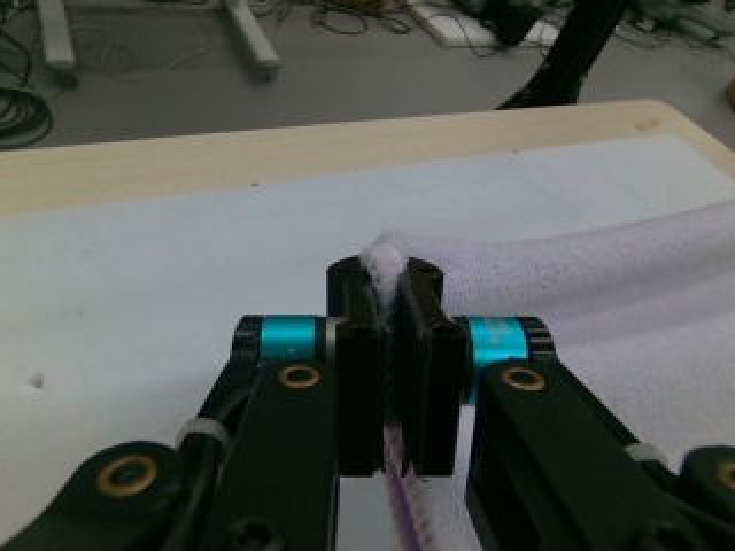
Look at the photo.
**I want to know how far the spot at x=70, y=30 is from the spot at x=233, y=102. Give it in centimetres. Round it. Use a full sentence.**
A string stretched from the spot at x=70, y=30 to the spot at x=233, y=102 would measure 57 cm.

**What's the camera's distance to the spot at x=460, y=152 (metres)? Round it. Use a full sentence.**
The spot at x=460, y=152 appears at a camera distance of 0.38 m.

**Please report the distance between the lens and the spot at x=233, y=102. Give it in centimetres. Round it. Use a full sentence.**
Looking through the camera, the spot at x=233, y=102 is about 144 cm away.

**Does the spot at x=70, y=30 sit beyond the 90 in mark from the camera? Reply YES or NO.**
NO

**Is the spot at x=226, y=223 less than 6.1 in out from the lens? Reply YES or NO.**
NO

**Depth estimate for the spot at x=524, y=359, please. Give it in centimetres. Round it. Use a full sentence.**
In camera coordinates, the spot at x=524, y=359 has a depth of 8 cm.

